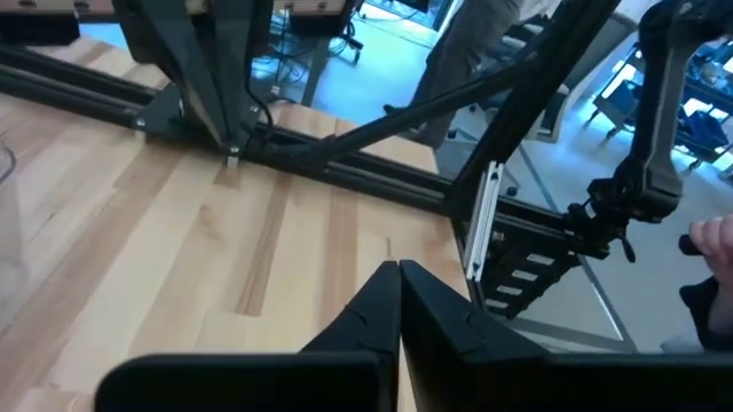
From where the picture was taken, the spot at pixel [526, 156] is about 2847 millimeters away.
The spot at pixel [402, 391] and the spot at pixel [386, 38] differ in depth, and the closer of them is the spot at pixel [402, 391].
From where the picture was taken, the spot at pixel [328, 118] is about 626 millimeters away.
Ranking the spot at pixel [275, 66] and the spot at pixel [486, 279] by depth, the farther comes out as the spot at pixel [275, 66].
The spot at pixel [230, 123] sits 178 millimeters from the camera.
